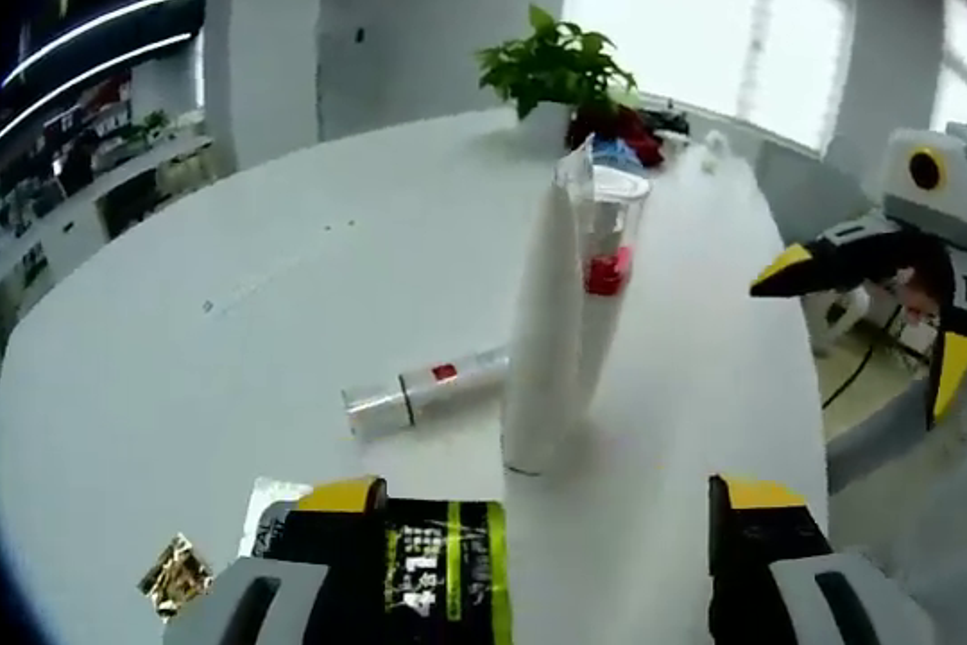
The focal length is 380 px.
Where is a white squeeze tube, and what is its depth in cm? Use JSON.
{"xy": [541, 389], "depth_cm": 14.4}
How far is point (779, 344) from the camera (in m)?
0.351
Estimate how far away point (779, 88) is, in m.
1.483
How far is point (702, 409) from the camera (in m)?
0.274
